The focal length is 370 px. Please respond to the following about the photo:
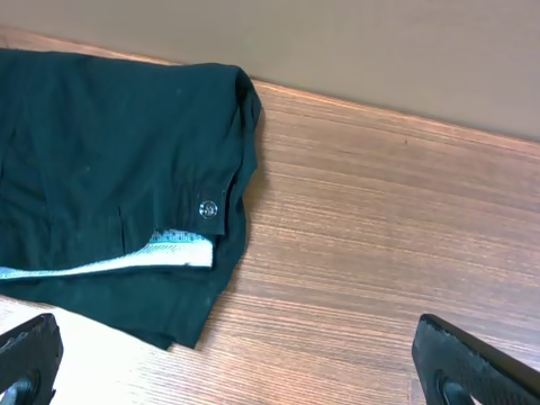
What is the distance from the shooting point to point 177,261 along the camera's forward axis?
0.978 ft

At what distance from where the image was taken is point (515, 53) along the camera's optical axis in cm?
34.9

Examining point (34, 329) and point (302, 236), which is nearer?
point (34, 329)

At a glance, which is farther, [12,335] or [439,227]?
[439,227]

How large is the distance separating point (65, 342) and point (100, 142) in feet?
0.573

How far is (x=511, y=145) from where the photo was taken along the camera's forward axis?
1.434 feet

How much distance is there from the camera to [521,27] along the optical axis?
0.326m

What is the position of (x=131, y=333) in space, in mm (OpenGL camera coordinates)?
(-113, -106, -286)

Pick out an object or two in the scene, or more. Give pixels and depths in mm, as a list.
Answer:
- black shorts (93, 169): 317 mm

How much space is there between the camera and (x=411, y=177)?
399mm

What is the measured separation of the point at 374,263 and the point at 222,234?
14.5 cm

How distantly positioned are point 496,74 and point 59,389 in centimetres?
47.8

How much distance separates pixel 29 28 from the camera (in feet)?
1.358

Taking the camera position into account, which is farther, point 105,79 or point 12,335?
point 105,79

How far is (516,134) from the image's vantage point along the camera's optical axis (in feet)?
1.447

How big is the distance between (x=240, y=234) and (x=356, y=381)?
0.503 feet

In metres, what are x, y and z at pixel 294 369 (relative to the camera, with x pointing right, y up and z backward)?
(0.019, -0.135, -0.296)

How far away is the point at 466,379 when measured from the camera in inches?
3.06
